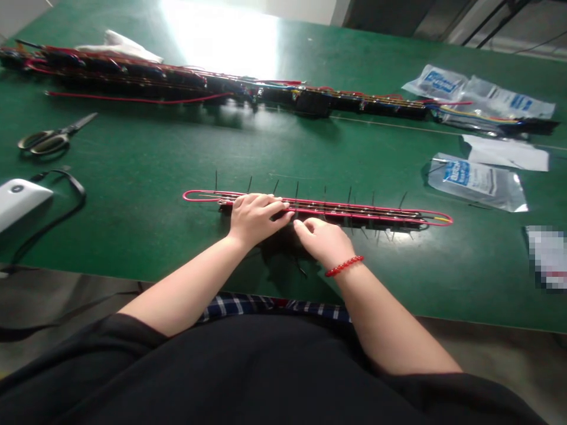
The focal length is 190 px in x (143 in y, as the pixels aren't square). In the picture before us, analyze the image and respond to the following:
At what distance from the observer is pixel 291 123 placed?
0.512 meters

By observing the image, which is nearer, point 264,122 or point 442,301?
point 442,301

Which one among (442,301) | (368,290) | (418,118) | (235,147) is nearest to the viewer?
(368,290)

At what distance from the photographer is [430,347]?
232 mm

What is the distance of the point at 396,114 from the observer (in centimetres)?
54.7

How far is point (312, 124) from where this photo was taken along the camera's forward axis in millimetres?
514

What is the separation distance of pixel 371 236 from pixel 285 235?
18.1 cm

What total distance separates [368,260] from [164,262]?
1.289 feet

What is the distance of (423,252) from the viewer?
39.0cm

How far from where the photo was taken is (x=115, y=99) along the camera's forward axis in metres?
0.492

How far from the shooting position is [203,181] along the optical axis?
419 millimetres

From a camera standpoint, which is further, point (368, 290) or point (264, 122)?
point (264, 122)

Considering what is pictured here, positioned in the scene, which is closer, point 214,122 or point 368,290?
point 368,290

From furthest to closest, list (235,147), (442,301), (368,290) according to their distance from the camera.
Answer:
1. (235,147)
2. (442,301)
3. (368,290)

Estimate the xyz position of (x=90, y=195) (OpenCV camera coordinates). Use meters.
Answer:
(-0.413, -0.049, 0.395)

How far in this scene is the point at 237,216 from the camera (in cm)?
33.2

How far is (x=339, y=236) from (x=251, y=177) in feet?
0.841

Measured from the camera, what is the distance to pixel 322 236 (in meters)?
0.292

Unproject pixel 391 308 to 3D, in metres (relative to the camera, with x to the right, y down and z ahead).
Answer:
(0.136, 0.160, 0.240)

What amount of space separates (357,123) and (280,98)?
240mm

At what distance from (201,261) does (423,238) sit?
1.433ft

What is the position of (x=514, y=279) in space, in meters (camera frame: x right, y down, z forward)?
(0.457, 0.176, 0.383)

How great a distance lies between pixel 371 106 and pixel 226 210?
1.814ft
